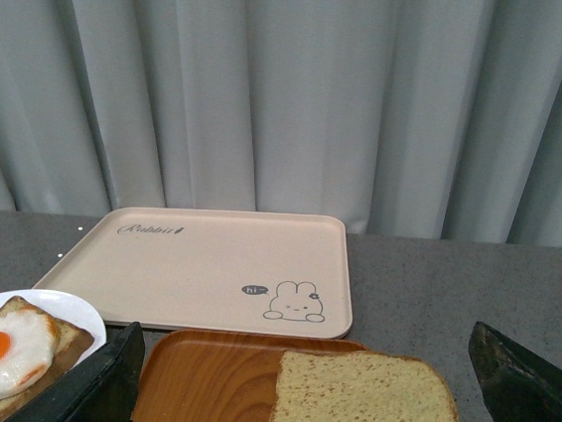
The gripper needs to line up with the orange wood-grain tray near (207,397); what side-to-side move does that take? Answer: Around 0.062 m to the left.
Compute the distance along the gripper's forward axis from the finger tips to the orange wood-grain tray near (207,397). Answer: 0.162 m more.
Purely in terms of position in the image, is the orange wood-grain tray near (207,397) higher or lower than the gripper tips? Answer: In the image, the orange wood-grain tray near (207,397) appears lower than the gripper tips.
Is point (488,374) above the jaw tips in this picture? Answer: No.
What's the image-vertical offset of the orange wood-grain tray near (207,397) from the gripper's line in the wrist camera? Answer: I'd say 0.229 m down.
